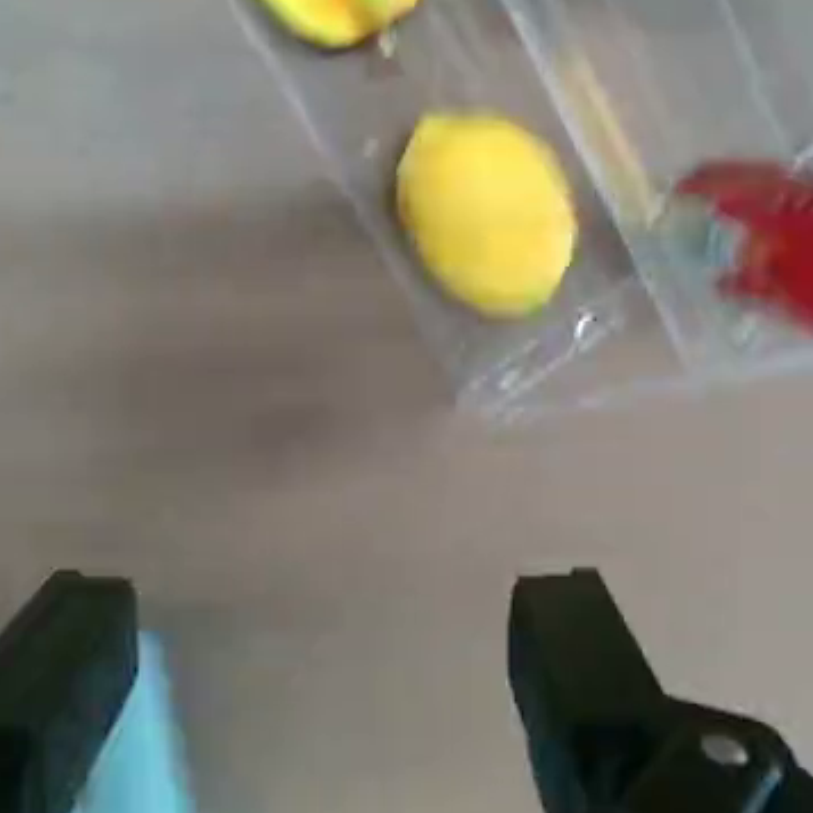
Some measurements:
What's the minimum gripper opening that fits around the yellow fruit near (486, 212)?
6.9 centimeters
